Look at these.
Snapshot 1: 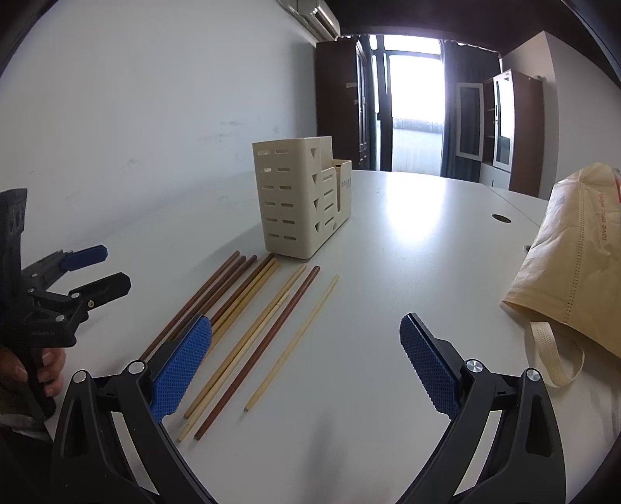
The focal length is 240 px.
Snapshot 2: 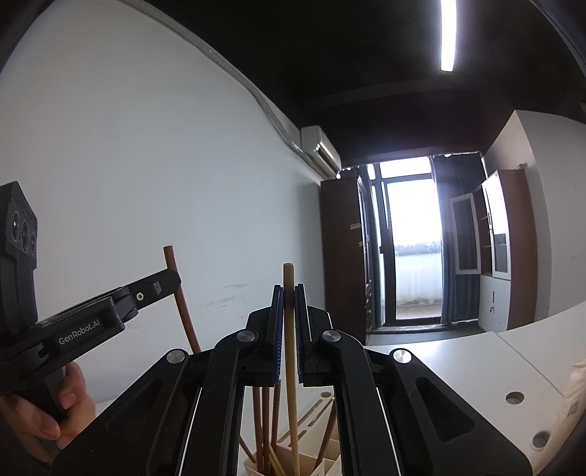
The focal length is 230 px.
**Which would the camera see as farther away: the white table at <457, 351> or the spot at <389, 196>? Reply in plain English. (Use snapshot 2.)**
The spot at <389, 196>, by depth.

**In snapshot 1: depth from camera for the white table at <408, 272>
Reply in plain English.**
It's roughly 0.293 m from the lens.

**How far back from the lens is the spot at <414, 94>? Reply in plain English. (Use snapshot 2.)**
The spot at <414, 94> sits about 1.728 m away.

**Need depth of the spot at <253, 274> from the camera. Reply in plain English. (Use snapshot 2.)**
Approximately 1.213 m.

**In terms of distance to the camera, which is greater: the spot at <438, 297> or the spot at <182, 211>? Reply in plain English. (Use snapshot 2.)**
Looks like the spot at <438, 297>.

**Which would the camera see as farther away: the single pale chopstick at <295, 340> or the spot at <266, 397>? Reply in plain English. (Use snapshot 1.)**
The single pale chopstick at <295, 340>, I'd say.

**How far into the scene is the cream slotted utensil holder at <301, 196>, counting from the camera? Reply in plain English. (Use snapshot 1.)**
That's 0.288 m.

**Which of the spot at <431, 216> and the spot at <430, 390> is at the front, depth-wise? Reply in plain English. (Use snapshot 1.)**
Closer: the spot at <430, 390>

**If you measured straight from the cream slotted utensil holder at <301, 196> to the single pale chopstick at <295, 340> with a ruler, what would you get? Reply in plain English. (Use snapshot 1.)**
~0.170 m

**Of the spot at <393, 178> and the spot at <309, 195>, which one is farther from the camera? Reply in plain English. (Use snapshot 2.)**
The farther one is the spot at <393, 178>.

